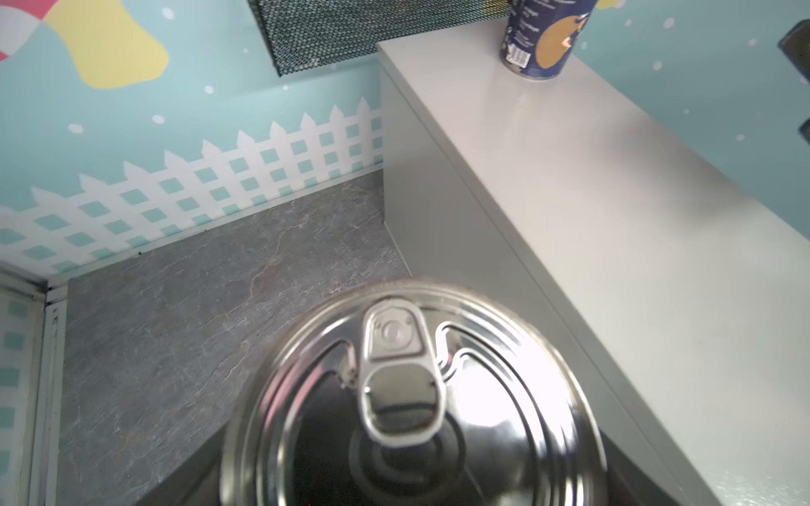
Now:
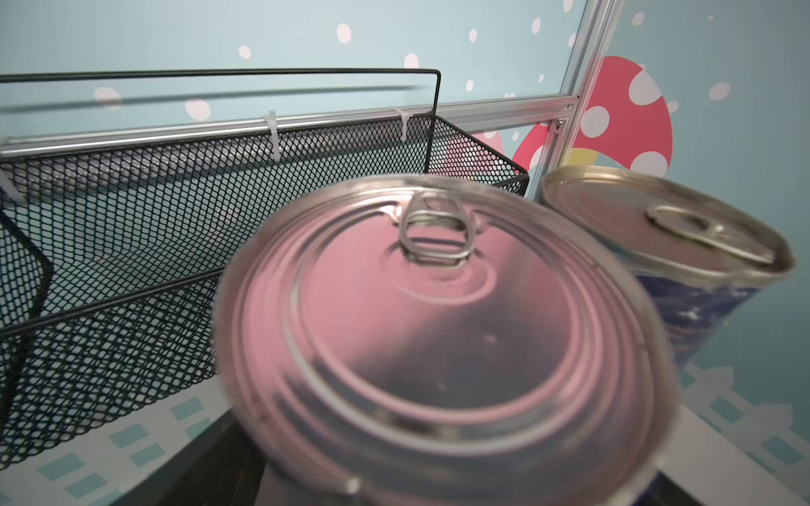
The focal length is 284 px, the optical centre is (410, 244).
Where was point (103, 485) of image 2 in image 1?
[258, 187]
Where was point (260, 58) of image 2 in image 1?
out of view
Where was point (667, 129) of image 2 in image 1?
out of view
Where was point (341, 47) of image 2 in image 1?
out of view
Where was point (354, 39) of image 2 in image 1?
out of view
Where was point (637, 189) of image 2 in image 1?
out of view
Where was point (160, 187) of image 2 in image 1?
out of view
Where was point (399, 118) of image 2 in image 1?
out of view
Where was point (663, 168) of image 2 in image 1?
out of view
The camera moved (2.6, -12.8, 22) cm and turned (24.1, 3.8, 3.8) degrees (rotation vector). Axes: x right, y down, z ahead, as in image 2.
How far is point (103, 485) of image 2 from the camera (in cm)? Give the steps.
In image 1: (258, 187)
Lens distortion: small, but non-square pixels can throw off triangulation
Depth by eye ≈ 37.0 cm
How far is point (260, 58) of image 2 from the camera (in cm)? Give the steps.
In image 1: out of view, so can't triangulate
Depth by eye ≈ 25.8 cm
